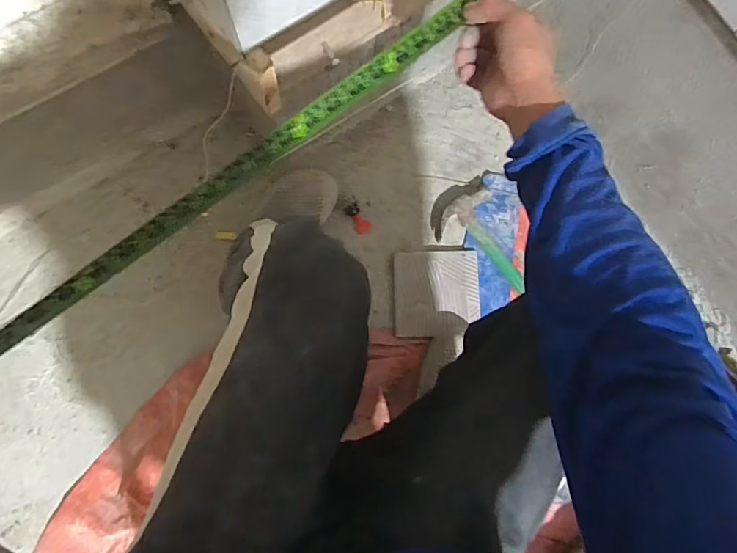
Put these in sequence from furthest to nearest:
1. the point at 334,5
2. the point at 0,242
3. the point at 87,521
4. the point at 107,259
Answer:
the point at 0,242, the point at 87,521, the point at 334,5, the point at 107,259

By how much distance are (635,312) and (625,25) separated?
0.54 metres

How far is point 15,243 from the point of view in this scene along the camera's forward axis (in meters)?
0.86

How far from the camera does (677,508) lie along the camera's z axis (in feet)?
0.93

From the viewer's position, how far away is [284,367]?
1.244 ft

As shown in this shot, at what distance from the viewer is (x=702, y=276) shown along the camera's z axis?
2.720 feet

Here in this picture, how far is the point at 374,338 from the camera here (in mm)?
841

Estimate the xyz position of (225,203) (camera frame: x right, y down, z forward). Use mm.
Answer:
(-255, -131, 862)

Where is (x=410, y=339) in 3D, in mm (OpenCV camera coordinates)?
(74, 109, 842)

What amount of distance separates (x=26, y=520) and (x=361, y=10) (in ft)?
2.98

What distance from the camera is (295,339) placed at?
38.2 centimetres

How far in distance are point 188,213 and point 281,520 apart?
0.863 feet

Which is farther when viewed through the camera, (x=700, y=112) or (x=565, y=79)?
(x=565, y=79)

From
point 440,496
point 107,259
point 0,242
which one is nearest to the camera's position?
point 107,259

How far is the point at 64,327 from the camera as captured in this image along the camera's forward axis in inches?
32.90

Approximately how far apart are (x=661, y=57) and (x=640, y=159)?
185 mm

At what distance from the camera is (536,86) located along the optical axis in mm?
407

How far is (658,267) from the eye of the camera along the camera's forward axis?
13.63 inches

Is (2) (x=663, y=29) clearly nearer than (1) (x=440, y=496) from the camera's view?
No

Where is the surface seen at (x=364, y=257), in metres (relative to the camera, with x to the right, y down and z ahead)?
(-0.008, -0.035, 0.863)

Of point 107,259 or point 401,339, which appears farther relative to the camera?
point 401,339

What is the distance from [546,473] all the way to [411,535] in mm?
135

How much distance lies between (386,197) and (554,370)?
22.86 inches
